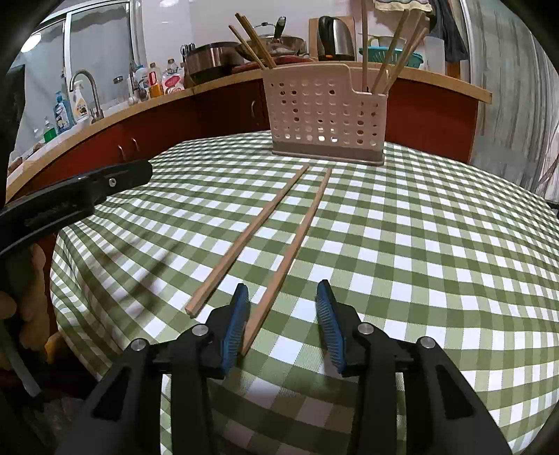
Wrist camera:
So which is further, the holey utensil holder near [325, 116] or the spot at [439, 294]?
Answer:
holey utensil holder near [325, 116]
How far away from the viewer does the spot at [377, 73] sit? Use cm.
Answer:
22.0
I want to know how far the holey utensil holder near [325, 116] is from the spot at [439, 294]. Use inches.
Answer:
10.0
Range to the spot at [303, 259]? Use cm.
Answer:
15.5
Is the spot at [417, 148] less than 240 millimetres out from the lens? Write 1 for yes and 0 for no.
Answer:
0
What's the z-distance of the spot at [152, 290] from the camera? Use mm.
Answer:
146
